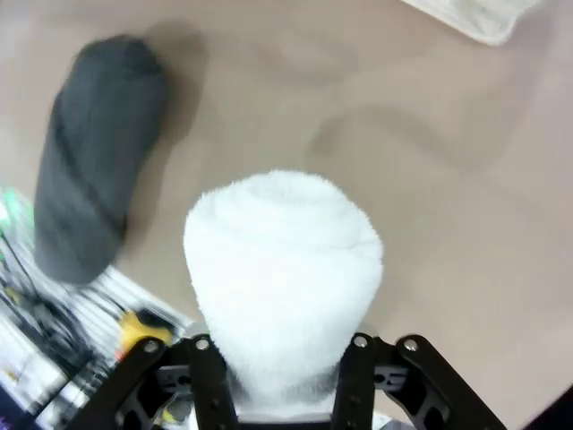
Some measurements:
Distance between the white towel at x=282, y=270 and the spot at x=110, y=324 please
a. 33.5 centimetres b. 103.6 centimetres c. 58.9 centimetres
c
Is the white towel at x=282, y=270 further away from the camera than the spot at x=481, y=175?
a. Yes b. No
b
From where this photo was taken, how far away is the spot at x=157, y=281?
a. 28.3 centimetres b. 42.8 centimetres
a
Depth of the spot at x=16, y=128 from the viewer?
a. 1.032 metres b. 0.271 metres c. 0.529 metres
b
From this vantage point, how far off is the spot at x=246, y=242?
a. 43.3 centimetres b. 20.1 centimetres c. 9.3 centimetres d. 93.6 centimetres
c
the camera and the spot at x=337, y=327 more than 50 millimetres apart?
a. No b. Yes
b
